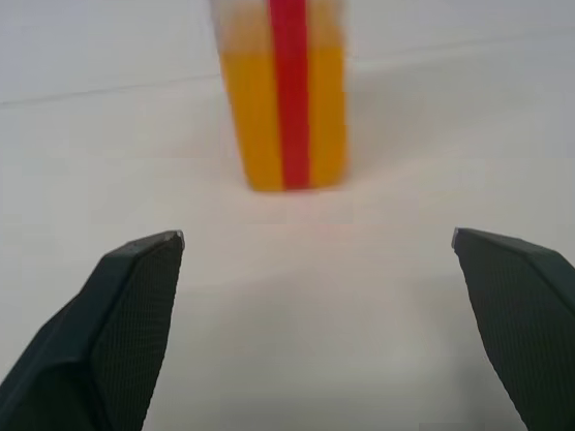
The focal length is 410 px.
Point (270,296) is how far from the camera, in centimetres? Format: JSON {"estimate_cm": 12.0}
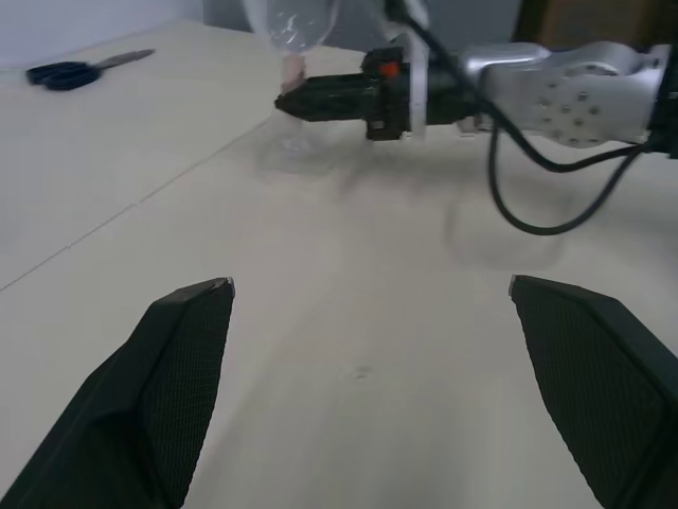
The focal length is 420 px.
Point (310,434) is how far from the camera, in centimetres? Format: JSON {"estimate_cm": 19.4}
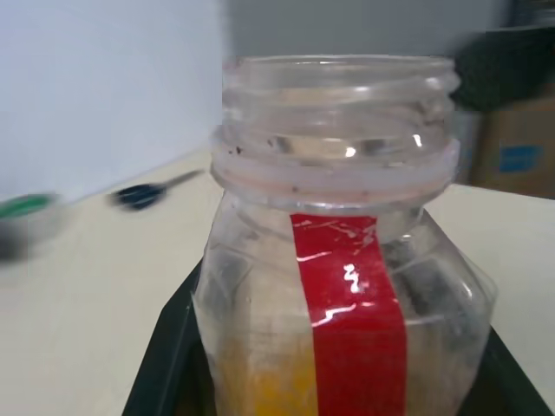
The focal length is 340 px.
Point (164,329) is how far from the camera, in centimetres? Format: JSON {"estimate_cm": 6.5}
